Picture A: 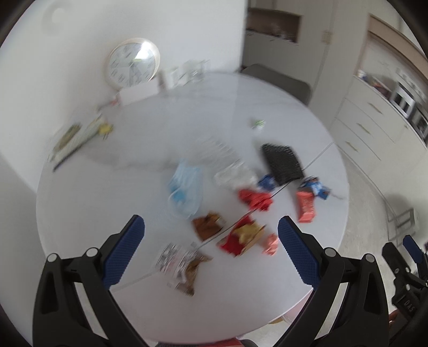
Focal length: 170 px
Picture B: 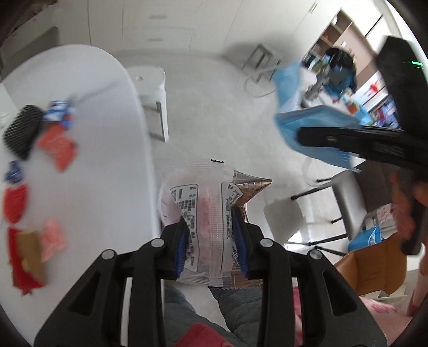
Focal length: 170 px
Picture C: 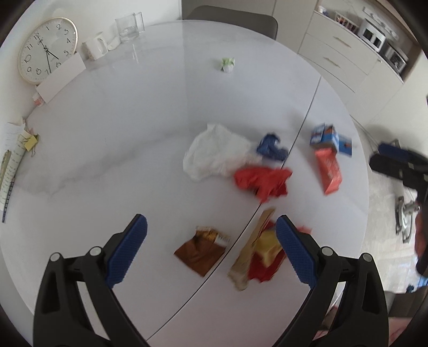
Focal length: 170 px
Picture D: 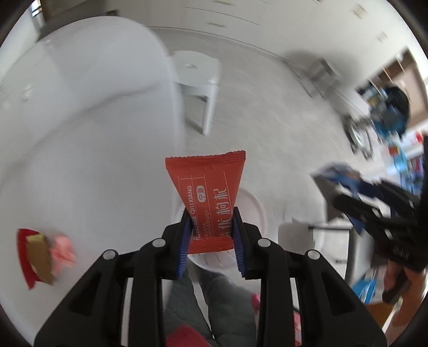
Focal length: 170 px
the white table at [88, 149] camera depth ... 18.3 cm
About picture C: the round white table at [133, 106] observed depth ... 28.6 cm
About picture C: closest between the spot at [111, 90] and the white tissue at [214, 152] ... the white tissue at [214, 152]
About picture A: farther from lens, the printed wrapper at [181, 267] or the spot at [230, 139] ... the spot at [230, 139]
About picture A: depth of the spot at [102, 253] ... 6.4 cm
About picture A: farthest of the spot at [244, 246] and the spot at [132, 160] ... the spot at [132, 160]
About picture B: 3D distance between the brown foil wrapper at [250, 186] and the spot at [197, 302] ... 97.1 cm
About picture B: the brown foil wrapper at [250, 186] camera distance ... 14.5 cm
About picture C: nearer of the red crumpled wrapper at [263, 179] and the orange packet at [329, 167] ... the red crumpled wrapper
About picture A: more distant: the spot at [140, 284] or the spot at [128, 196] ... the spot at [128, 196]
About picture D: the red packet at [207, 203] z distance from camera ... 10.6 cm
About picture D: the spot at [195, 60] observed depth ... 66.1 cm
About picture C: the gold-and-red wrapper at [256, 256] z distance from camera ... 17.5 cm
